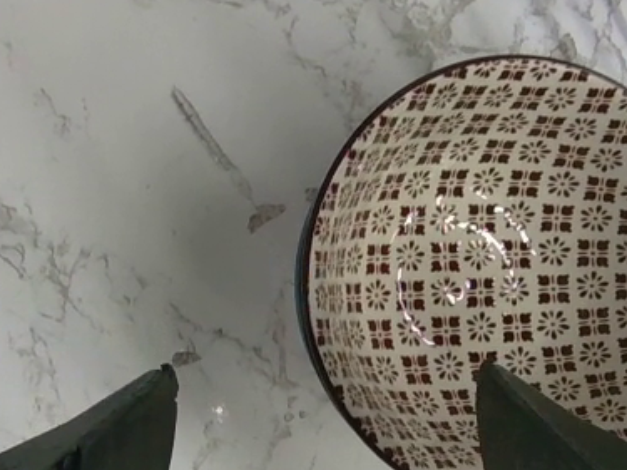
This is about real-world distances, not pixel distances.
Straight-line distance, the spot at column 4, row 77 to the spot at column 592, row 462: 0.237 m.
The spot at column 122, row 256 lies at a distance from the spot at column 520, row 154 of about 0.145 m.
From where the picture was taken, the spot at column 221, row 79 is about 0.251 m away.
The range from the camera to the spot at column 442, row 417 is 0.195 m.
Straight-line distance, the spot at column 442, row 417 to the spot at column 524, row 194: 0.076 m.
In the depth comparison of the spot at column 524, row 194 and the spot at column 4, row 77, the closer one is the spot at column 524, row 194.
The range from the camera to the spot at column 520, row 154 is 0.202 m.
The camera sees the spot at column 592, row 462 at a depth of 0.085 m.
